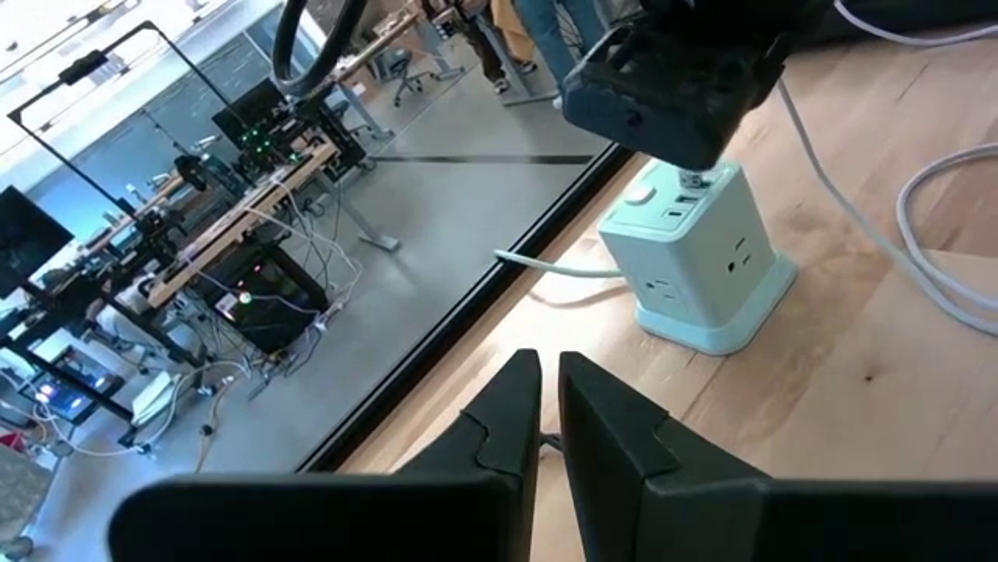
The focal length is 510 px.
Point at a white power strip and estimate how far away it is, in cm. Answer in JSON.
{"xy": [705, 270], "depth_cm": 26.9}
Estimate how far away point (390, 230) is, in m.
3.513
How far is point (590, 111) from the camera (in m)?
0.162
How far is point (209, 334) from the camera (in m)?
3.620
